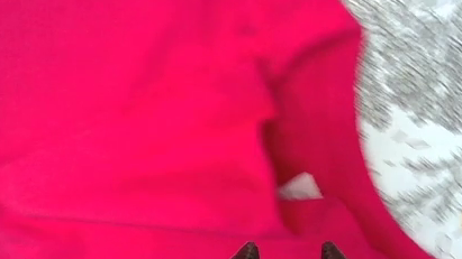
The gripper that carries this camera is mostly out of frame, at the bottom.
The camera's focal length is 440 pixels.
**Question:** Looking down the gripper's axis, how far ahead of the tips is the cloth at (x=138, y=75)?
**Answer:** 0.101 m.

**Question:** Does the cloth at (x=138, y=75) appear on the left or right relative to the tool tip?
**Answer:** Left.

